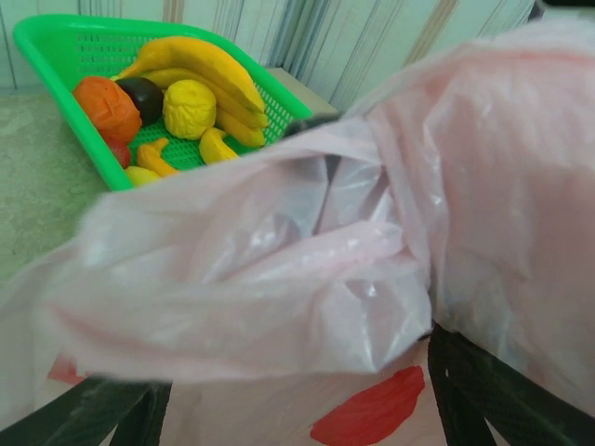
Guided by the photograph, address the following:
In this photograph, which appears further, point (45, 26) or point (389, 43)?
point (389, 43)

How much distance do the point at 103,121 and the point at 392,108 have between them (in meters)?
0.370

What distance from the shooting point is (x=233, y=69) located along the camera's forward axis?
0.428 meters

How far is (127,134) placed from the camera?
0.399 m

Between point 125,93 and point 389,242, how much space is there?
1.325 feet

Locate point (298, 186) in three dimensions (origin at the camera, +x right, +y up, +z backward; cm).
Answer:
(0.1, 0.8, -8.4)

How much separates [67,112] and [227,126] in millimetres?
216

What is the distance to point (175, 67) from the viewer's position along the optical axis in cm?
46.9

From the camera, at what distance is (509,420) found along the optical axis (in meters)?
0.064

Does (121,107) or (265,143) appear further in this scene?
(265,143)

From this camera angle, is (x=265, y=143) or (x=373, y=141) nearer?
(x=373, y=141)

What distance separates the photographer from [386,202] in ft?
0.274

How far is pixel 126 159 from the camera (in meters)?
0.385

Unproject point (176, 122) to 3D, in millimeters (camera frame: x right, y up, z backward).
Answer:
(-146, 122, -448)

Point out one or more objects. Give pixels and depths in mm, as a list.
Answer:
- fake fruits (200, 65): 448 mm

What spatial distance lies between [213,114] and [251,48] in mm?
343

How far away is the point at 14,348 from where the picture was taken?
256mm

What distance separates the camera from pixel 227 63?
1.417 feet
